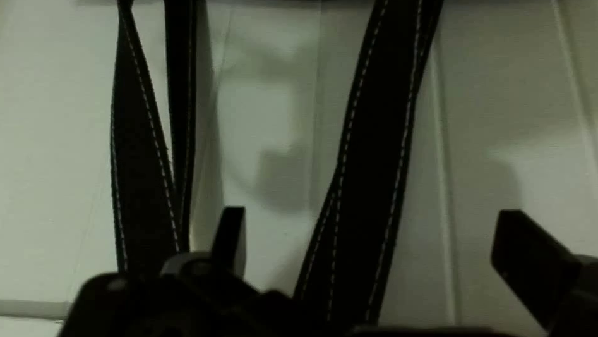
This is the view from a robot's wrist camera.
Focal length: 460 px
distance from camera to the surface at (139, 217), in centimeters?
About 23.0 centimeters
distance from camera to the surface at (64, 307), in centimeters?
About 30.2 centimeters
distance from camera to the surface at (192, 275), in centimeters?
About 11.1 centimeters
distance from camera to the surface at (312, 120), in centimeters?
About 33.6 centimeters
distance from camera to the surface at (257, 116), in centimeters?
About 34.5 centimeters
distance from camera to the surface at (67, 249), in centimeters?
About 32.3 centimeters
